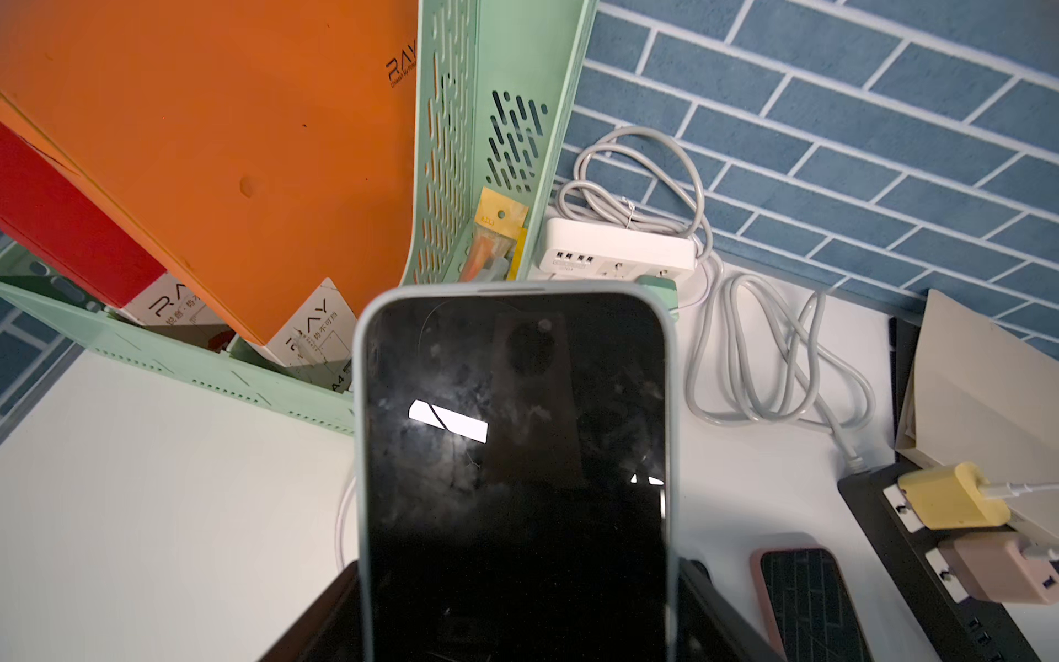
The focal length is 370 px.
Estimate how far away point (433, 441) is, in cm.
8.2
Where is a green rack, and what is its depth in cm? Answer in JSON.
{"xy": [502, 51], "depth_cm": 28.5}
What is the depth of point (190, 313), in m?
0.258
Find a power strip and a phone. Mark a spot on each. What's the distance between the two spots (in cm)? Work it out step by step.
Power strip: at (586, 249), depth ≈ 36.6 cm
Phone: at (516, 396), depth ≈ 8.1 cm
Gap across the image ≈ 12.6 cm
Depth gap = 36.6 − 8.1 = 28.5 cm
Distance = √(gap across the image² + depth gap²) = √(12.6² + 28.5²) = 31.2 cm
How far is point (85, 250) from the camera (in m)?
0.200
